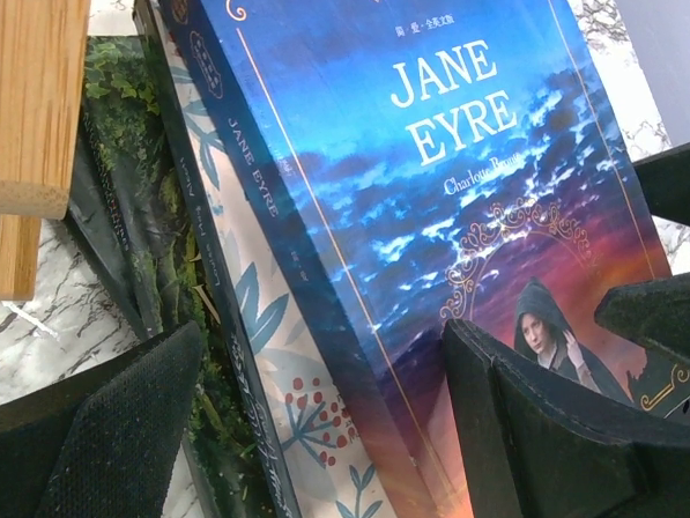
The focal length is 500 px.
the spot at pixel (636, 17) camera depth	0.518 metres.
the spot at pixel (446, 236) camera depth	0.158 metres.
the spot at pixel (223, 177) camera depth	0.145 metres.
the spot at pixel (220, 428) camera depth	0.180 metres.
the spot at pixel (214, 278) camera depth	0.157 metres.
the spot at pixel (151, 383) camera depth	0.110 metres.
